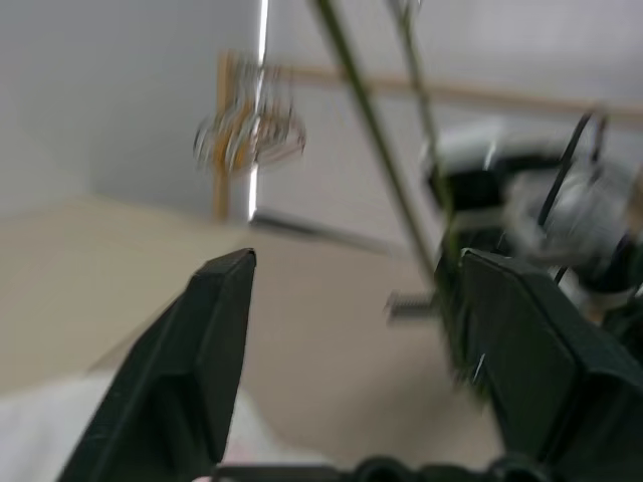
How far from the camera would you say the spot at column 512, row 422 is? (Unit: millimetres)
75mm

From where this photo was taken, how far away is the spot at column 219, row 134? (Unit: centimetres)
71.6cm

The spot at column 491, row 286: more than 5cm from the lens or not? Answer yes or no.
yes

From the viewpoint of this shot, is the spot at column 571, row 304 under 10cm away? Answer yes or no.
yes

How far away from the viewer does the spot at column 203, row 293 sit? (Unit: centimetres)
7.3cm

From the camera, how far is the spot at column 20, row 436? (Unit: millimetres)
279mm

